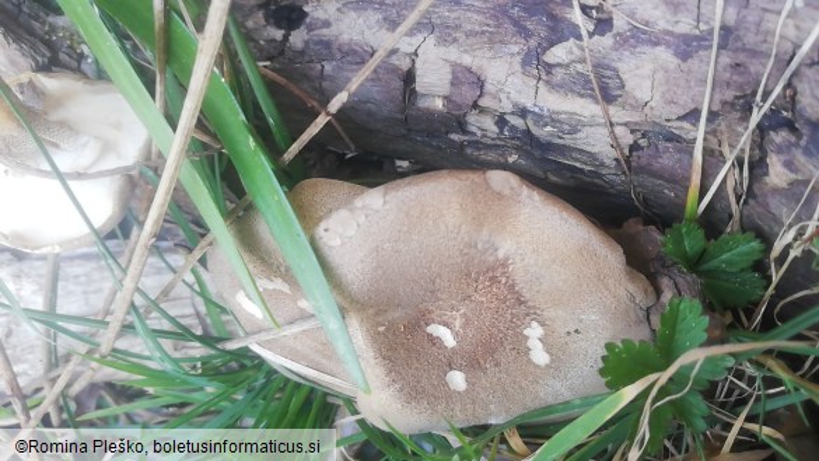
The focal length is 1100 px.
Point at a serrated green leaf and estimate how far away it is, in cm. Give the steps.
Location: (732, 287)
Endpoints: (703, 287), (763, 287)
Size in pixels = 763 - 703 = 60 px
Physical size ~ 1.5 cm
Distance = focal length * physical size / size in pixels = 1100 * 1.5 / 60 = 27.5 cm
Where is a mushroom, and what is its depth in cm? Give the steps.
Location: (476, 297)
Endpoints: (228, 297), (644, 322)
Size in pixels = sqrt((644 - 228)**2 + (322 - 297)**2) = 417 px
Physical size ~ 10.1 cm
Distance = focal length * physical size / size in pixels = 1100 * 10.1 / 417 = 26.6 cm
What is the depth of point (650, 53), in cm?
25.2
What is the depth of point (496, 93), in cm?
27.2
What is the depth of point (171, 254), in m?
0.330
